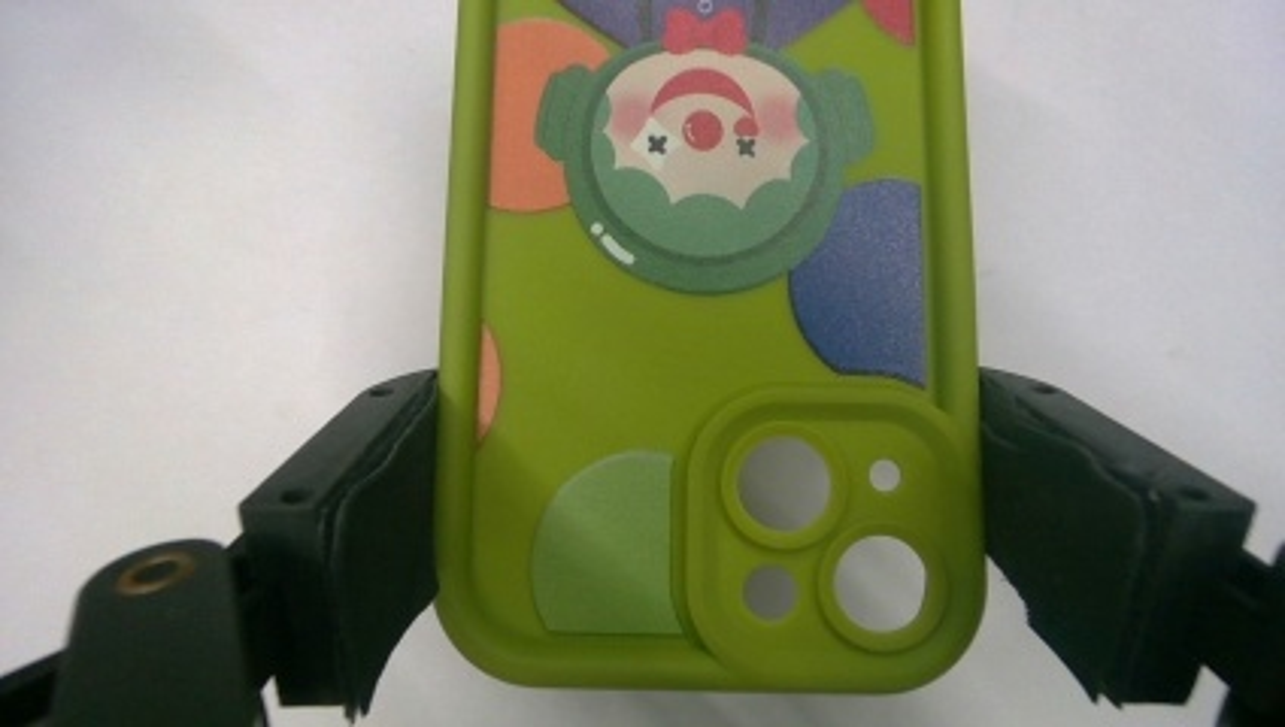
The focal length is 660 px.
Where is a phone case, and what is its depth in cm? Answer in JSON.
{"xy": [707, 516], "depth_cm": 8.6}
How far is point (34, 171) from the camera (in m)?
0.184
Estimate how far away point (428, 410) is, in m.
0.086
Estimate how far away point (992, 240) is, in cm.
16.3
